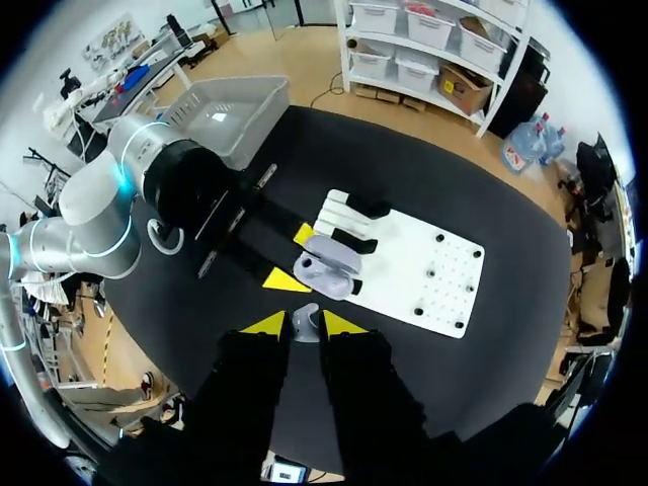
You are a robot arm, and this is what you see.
Seen from the camera, pixel column 482, row 143 lies at a depth of 114.2 cm.
From where the picture was taken, the case at column 329, row 265 is about 16.4 cm away.
Pixel column 211, row 312 is at a depth of 32.5 cm.
Seen from the camera, of pixel column 350, row 312 and pixel column 148, row 295 the further one is pixel column 148, row 295.
The camera's distance to pixel column 416, row 209 comes out to 32.9 cm.
